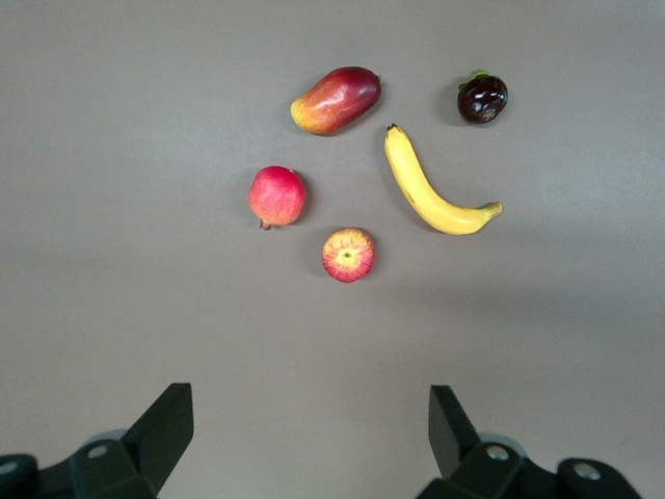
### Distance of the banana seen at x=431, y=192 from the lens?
Approximately 54.0 cm.

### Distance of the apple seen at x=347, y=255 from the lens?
Approximately 53.0 cm.

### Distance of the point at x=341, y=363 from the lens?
Approximately 62.8 cm.

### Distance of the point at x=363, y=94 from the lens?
Approximately 51.2 cm.

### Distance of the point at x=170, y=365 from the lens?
Approximately 65.4 cm.

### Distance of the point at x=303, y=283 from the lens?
Approximately 61.0 cm.

